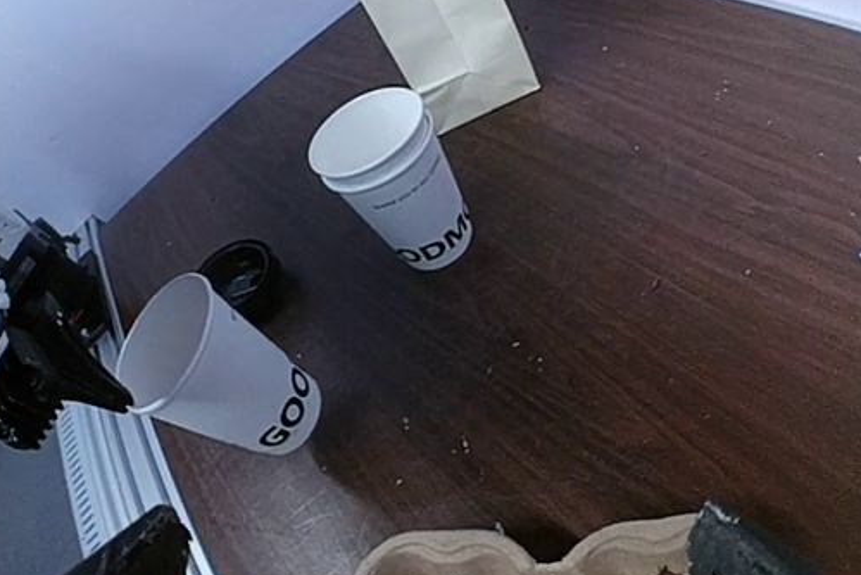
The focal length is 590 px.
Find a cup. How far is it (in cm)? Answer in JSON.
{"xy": [375, 152], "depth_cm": 37.9}
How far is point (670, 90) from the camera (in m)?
0.48
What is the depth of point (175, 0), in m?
0.78
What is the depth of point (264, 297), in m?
0.50
